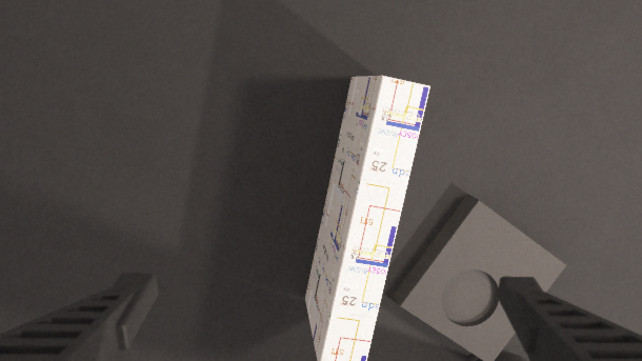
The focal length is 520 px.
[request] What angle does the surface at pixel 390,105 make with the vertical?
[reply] 90°
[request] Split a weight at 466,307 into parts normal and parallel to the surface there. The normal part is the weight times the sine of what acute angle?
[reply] 90°
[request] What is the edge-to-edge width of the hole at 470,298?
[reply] 5 cm
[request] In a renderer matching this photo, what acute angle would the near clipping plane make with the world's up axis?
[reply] 78°
